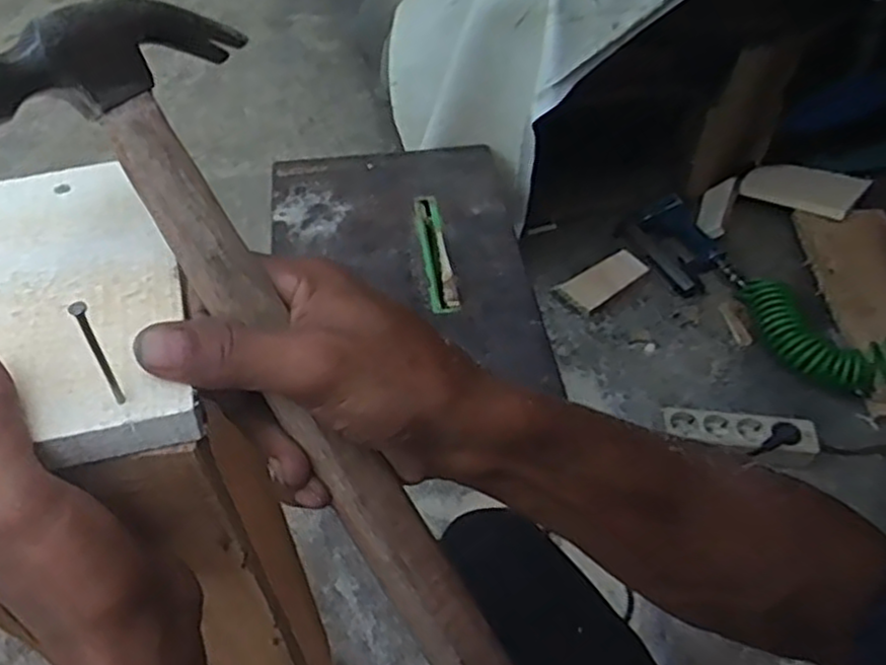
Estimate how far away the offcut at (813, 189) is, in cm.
125.7
